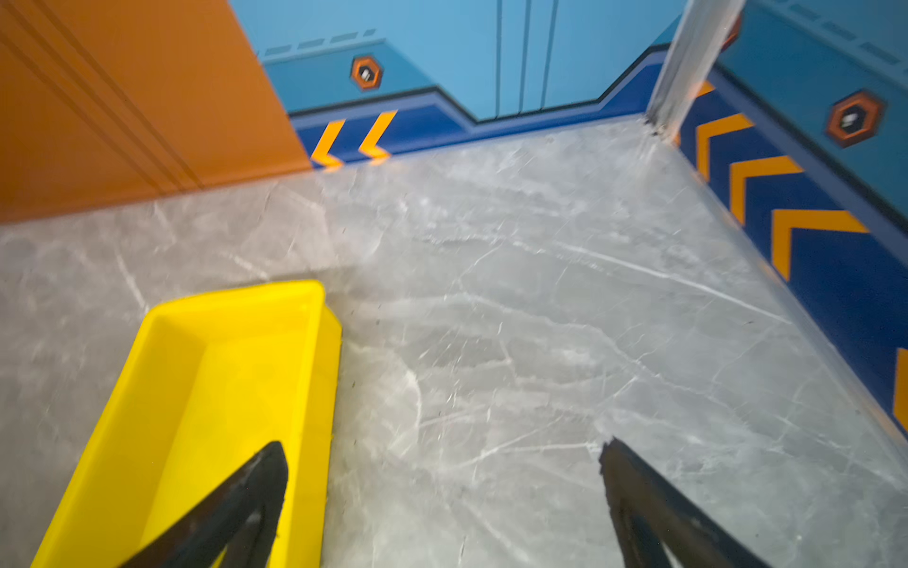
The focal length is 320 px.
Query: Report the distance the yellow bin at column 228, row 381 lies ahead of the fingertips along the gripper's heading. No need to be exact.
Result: Approximately 8in.
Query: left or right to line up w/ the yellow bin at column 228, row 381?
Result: Left.
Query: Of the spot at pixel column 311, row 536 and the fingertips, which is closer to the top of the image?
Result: The fingertips.
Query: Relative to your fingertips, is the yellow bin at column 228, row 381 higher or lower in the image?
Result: Higher.
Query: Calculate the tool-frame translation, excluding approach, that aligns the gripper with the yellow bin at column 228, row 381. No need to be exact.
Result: Left by 10in / down by 7in.
